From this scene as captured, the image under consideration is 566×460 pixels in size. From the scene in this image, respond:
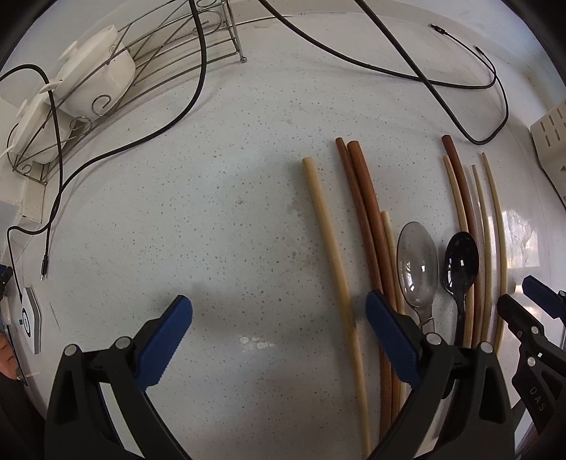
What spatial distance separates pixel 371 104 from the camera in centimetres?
13.1

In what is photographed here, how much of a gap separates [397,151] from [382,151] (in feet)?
0.04

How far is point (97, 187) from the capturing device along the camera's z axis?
0.463 feet

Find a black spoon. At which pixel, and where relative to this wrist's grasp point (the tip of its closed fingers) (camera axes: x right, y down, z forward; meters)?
[460, 262], offset (0.111, -0.020, -0.031)

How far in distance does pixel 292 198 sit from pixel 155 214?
0.305 feet

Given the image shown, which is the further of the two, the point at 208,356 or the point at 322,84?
the point at 322,84

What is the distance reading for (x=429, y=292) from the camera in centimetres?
10.3

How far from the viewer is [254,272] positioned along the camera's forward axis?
12.1cm

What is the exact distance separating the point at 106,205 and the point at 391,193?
0.703 ft

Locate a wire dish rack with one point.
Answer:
(100, 69)

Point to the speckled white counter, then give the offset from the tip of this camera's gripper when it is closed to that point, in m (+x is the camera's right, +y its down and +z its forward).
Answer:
(177,212), offset (-0.067, -0.051, 0.000)

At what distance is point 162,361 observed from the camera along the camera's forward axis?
72 millimetres

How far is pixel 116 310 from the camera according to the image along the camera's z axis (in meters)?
0.12

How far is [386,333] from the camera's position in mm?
84

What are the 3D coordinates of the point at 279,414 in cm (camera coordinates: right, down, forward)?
(-0.1, 11.5, 10.7)

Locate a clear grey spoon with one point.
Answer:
(417, 265)

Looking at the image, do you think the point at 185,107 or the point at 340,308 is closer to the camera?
the point at 340,308

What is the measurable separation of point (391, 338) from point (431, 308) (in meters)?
0.05

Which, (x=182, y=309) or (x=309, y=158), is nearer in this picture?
(x=182, y=309)

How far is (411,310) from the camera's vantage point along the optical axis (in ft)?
0.35

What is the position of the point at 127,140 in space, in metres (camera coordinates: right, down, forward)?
(-0.137, -0.087, 0.144)
